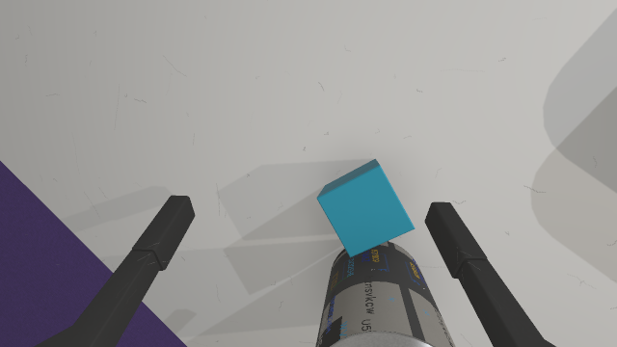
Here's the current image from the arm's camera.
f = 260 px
**Question:** How far in front of the end effector tip, along its axis, is the block? Answer in centimetres.
**Answer:** 3.9 centimetres

**Question:** Is the block positioned to the left or right of the gripper in this frame?
**Answer:** Right

**Question:** What's the straight-line gap from fingertip to the can? Answer in centimetres.
**Answer:** 6.3 centimetres

**Question:** Left or right of the claw is the point at 475,10?
**Answer:** Right

**Question:** What is the lateral distance, with direction, from the gripper tips to the point at 605,191? Answer in centimetres.
**Answer:** Right: 20.3 centimetres

